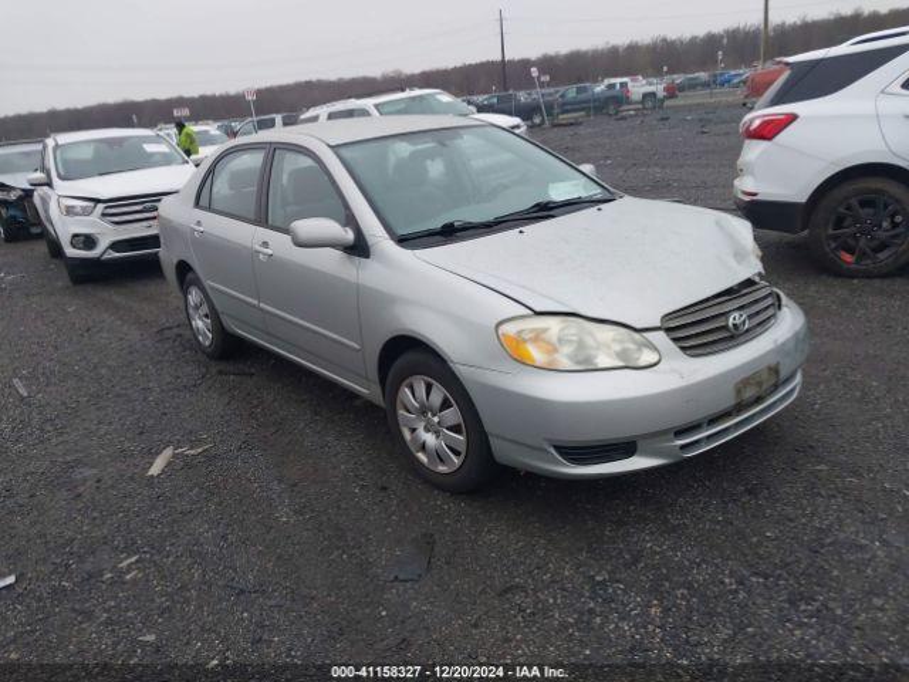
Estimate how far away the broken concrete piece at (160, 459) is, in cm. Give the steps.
Opposite edges: (173, 446), (149, 476)
Physical size ≈ 21.7 cm
Apparent size = sqrt((173 - 149)^2 + (476 - 446)^2) = 38 px
Focal length ≈ 730 px
Distance = focal length * physical size / apparent size = 730 * 21.7 / 38 = 416.9 cm
